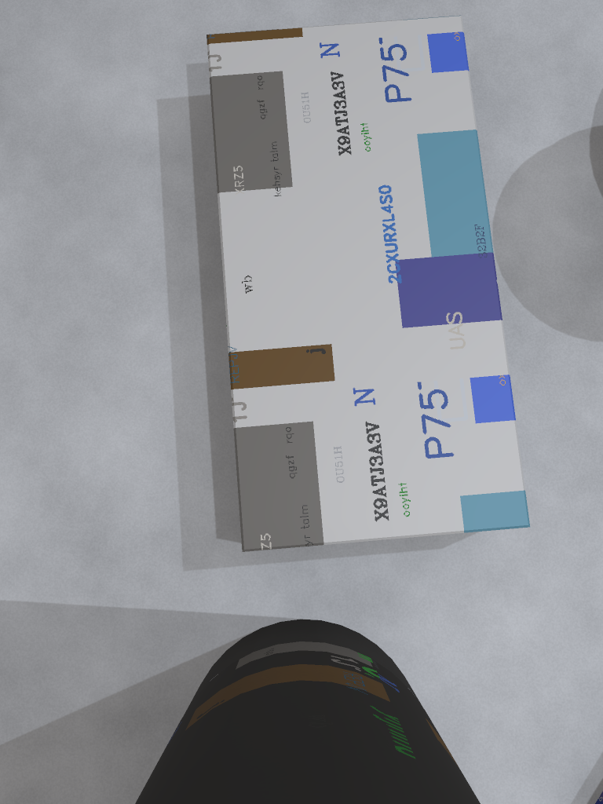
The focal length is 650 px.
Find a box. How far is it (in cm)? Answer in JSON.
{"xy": [360, 287], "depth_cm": 22.9}
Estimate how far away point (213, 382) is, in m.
0.261
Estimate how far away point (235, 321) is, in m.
0.227
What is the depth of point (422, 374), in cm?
22.4
